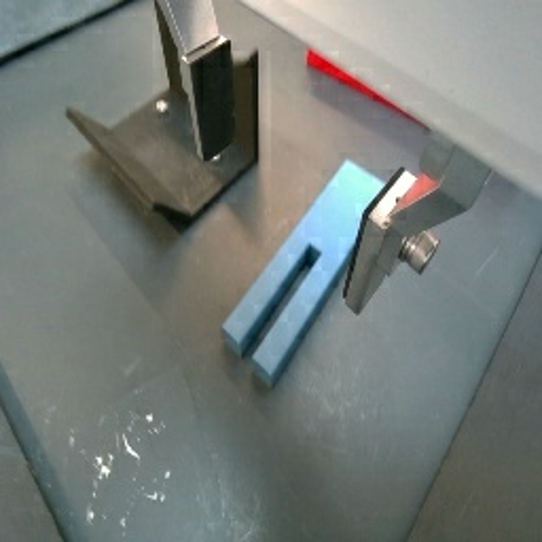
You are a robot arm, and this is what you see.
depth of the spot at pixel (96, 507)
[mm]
174 mm

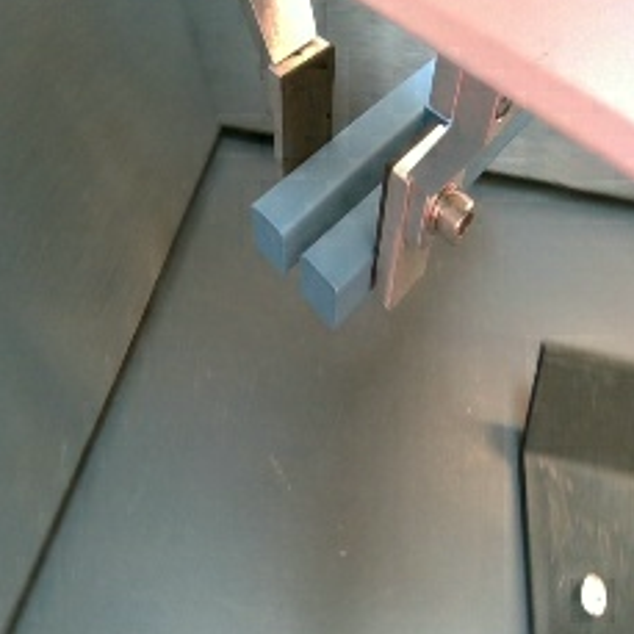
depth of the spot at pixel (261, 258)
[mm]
268 mm

